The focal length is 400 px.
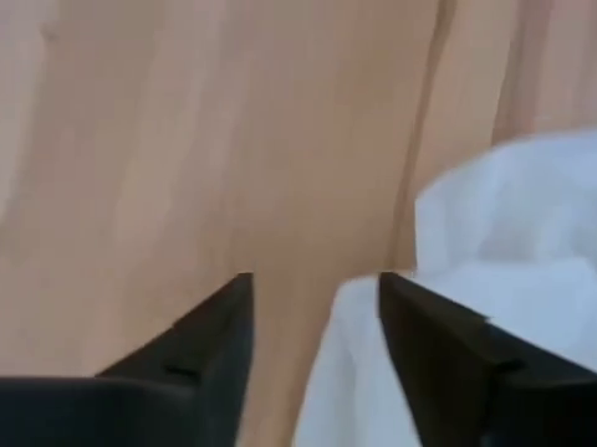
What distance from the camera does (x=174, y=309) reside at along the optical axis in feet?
0.65

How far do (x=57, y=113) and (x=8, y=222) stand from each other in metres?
0.06

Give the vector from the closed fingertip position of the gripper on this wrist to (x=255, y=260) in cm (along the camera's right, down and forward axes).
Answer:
(-2.7, -0.1, 9.8)

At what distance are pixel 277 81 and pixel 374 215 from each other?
88 millimetres

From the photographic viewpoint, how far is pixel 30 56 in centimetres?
18.5

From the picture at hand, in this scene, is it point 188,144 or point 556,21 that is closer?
point 188,144

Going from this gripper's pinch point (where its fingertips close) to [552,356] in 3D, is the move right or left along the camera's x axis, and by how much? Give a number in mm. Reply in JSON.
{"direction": "right", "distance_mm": 35}

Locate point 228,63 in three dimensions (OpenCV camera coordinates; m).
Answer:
(-0.036, -0.082, 0.206)

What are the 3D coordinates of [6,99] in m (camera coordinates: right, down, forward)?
(-0.138, -0.059, 0.182)

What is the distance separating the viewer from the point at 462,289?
233mm

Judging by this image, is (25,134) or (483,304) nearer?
(25,134)

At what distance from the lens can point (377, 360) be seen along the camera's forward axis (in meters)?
0.22

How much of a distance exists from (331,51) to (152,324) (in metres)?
0.17

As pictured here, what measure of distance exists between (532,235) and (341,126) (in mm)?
132

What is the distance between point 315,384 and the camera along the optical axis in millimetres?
214

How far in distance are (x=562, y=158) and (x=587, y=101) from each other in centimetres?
4.1

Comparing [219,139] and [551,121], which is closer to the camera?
[219,139]

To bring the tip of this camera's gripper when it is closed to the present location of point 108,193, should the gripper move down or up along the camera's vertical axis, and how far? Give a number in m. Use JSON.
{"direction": "up", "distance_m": 0.035}

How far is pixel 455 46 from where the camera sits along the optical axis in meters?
0.24

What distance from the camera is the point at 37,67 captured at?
0.18 meters

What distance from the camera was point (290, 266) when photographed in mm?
211

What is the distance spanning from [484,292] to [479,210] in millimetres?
47

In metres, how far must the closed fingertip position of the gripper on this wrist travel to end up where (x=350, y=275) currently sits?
0.11

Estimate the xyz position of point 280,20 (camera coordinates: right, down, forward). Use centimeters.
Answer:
(-1.0, -10.7, 21.3)

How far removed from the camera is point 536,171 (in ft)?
0.80
